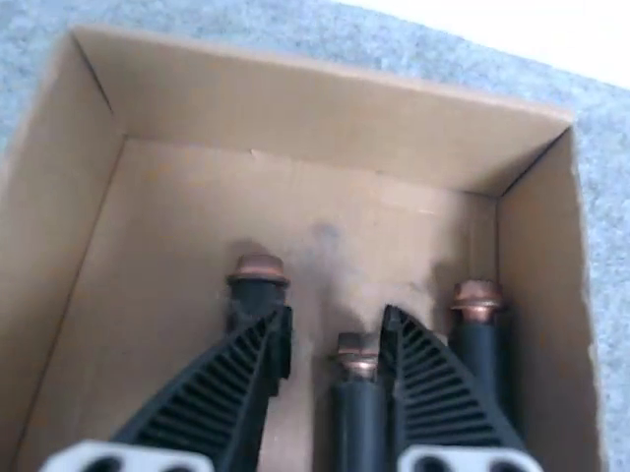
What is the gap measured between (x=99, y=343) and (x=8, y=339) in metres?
0.030

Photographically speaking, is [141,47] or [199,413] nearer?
[199,413]

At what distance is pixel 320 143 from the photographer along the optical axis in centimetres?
16.2

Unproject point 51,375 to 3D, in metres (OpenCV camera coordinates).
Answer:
(-0.086, 0.043, 0.139)

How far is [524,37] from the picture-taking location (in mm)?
208

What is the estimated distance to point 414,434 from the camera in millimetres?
86

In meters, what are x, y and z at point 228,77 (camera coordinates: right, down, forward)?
(-0.030, -0.049, 0.136)

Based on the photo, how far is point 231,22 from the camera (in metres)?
0.202

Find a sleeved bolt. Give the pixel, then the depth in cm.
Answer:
(357, 387), 13.4 cm

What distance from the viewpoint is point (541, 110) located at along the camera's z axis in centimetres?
13.5

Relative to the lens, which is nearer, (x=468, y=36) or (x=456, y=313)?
(x=456, y=313)

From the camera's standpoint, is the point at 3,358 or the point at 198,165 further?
the point at 198,165

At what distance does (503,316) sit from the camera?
0.480ft

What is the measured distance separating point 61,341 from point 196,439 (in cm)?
8.8

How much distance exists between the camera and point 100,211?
0.517 ft

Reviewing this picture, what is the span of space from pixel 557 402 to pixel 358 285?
71mm

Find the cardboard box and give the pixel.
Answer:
[295,97]

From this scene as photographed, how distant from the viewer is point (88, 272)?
0.501 feet

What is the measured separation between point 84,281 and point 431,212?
0.128 metres
